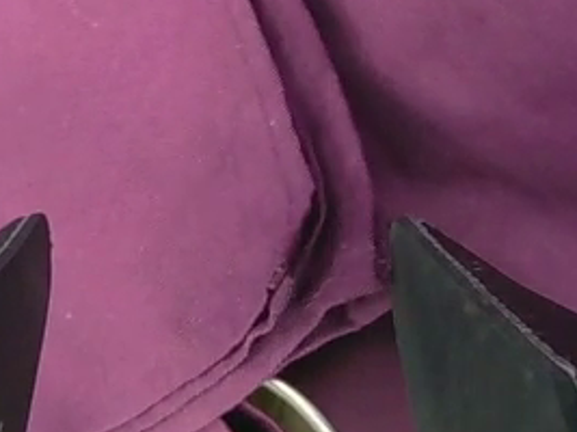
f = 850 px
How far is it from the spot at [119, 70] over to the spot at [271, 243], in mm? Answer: about 64 mm
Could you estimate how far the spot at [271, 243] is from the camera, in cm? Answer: about 16.1 cm
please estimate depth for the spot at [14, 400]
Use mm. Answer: about 124 mm
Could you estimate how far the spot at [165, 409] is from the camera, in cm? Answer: about 18.8 cm
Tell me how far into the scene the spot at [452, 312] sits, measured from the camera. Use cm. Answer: about 11.3 cm
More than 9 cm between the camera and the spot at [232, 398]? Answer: yes
